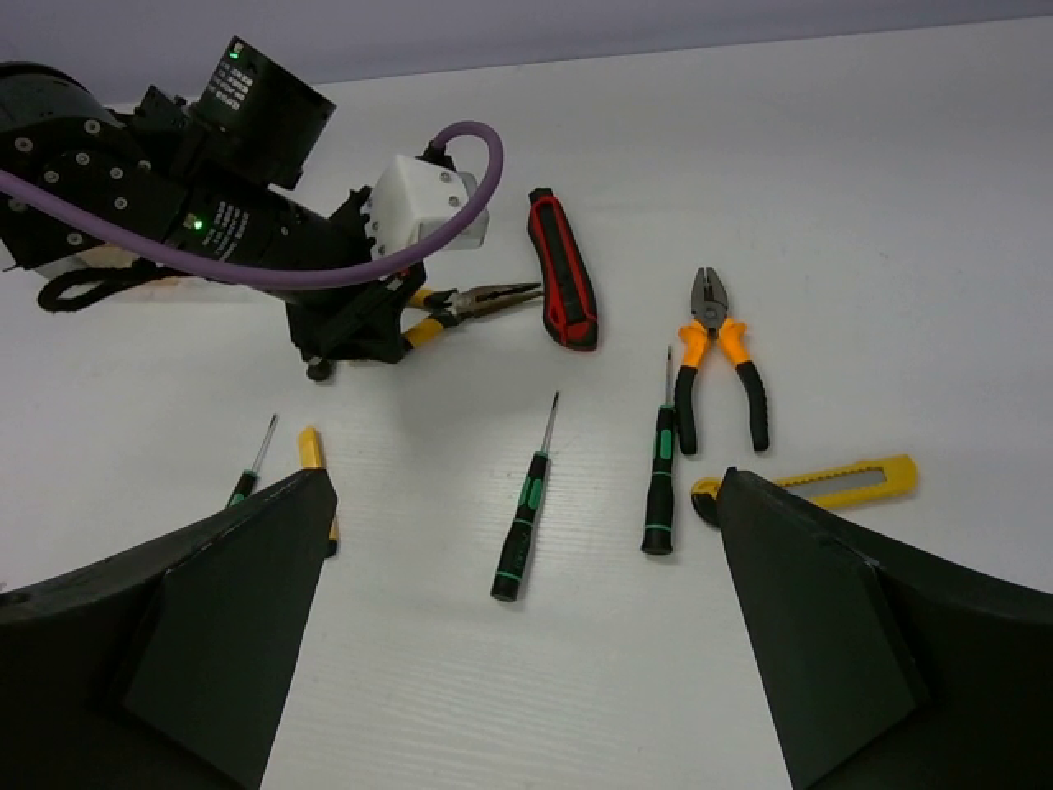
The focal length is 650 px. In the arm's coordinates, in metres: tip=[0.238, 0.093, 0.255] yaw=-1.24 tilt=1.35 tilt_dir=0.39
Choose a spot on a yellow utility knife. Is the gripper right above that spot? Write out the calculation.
Yellow utility knife: pixel (879, 478)
Going straight down, the gripper lands at: (631, 635)
Error right in the picture ≈ 0.148 m
Error up in the picture ≈ 0.081 m
Picture right, in the arm's axes = (cos(yaw), sin(yaw)) = (cos(-1.24), sin(-1.24)) = (0.325, -0.946)
Picture up, in the arm's axes = (-sin(yaw), cos(yaw)) = (0.946, 0.325)
Move = error right * picture right + error up * picture up = 0.148 * (0.325, -0.946) + 0.081 * (0.946, 0.325) = (0.125, -0.114) m
New position = tip + move = (0.238, 0.093) + (0.125, -0.114) = (0.363, -0.021) m
Distance to move = sqrt(0.125^2 + (-0.114)^2) = 0.169 m
Lined up (within 0.02 m)? 0.169 >= 0.02, so no
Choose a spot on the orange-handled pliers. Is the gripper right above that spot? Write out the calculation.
Orange-handled pliers: pixel (711, 325)
Going straight down, the gripper lands at: (631, 635)
Error right in the picture ≈ 0.068 m
Error up in the picture ≈ 0.195 m
Picture right, in the arm's axes = (cos(yaw), sin(yaw)) = (cos(-1.24), sin(-1.24)) = (0.325, -0.946)
Picture up, in the arm's axes = (-sin(yaw), cos(yaw)) = (0.946, 0.325)
Move = error right * picture right + error up * picture up = 0.068 * (0.325, -0.946) + 0.195 * (0.946, 0.325) = (0.207, -0.001) m
New position = tip + move = (0.238, 0.093) + (0.207, -0.001) = (0.445, 0.092) m
Distance to move = sqrt(0.207^2 + (-0.001)^2) = 0.207 m
Lined up (within 0.02 m)? 0.207 >= 0.02, so no
